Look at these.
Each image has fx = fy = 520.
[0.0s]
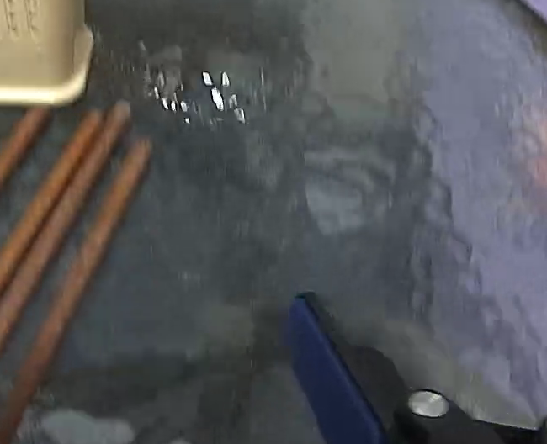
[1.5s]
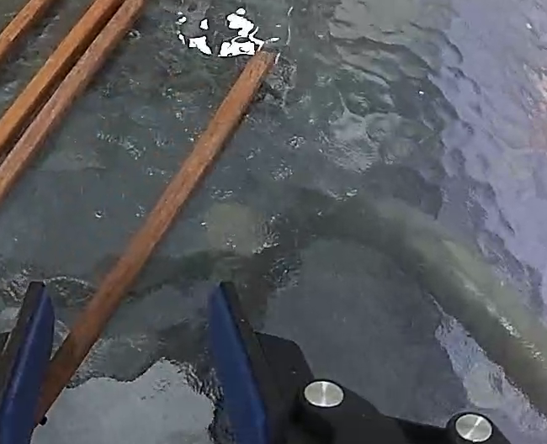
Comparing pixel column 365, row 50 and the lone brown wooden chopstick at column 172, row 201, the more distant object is pixel column 365, row 50.
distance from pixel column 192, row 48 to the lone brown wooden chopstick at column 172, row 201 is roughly 3 inches
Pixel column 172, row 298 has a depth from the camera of 5 inches.
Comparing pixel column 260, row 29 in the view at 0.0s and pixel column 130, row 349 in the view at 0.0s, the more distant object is pixel column 260, row 29 in the view at 0.0s.
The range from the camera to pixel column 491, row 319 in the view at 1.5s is 6 inches.
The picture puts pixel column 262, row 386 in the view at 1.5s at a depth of 3 inches.
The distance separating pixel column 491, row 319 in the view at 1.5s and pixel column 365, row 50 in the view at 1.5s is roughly 5 inches.
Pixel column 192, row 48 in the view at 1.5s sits 7 inches from the camera.
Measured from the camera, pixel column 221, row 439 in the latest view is 5 inches away.
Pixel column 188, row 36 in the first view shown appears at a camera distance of 10 inches.
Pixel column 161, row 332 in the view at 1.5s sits 5 inches from the camera.
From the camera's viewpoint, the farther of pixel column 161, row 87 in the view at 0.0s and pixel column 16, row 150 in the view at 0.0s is pixel column 161, row 87 in the view at 0.0s.
